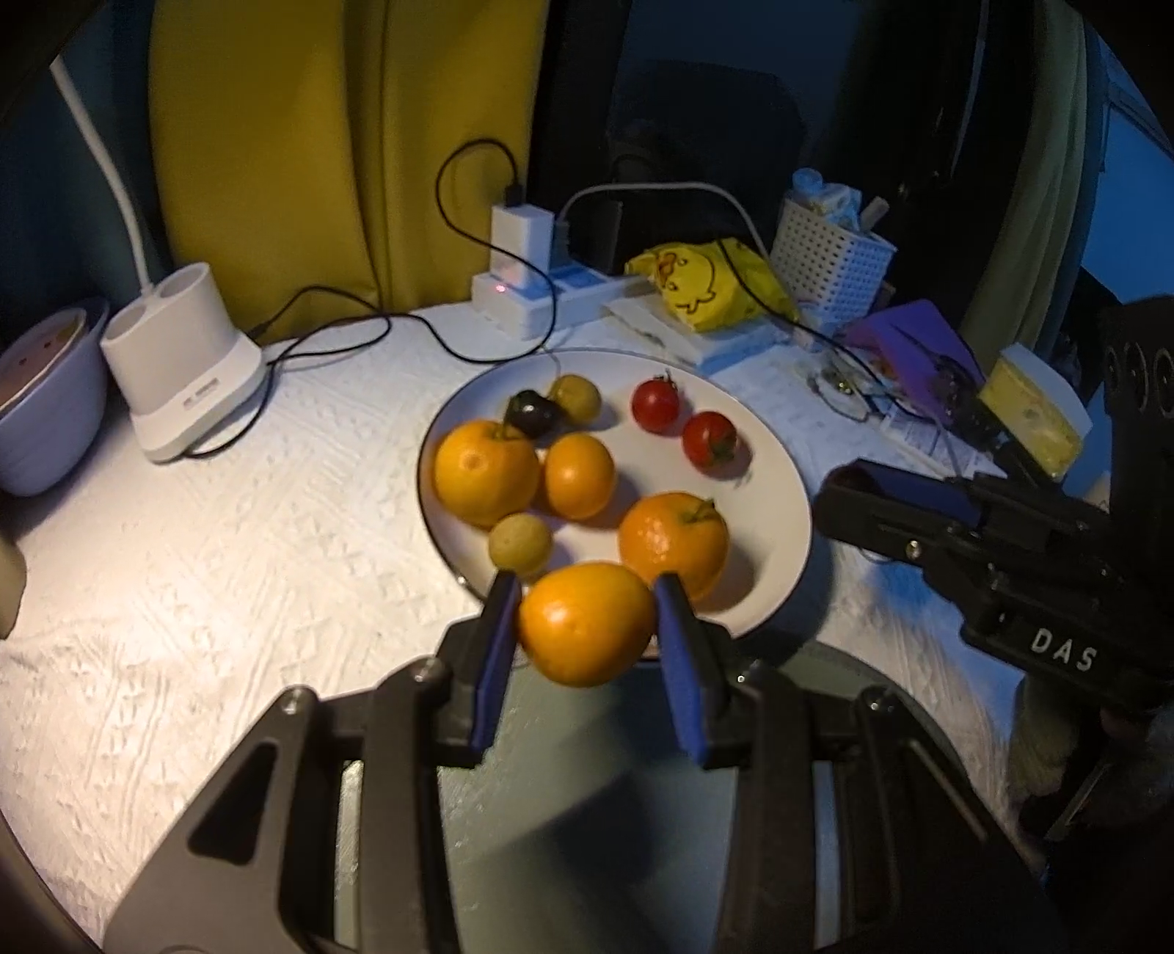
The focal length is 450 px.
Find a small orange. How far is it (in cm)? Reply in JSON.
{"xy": [588, 617], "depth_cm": 10.0}
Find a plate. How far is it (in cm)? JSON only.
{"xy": [760, 494], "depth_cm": 21.6}
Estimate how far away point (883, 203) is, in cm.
31.4
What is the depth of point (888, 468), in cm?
14.4
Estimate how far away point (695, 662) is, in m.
0.08
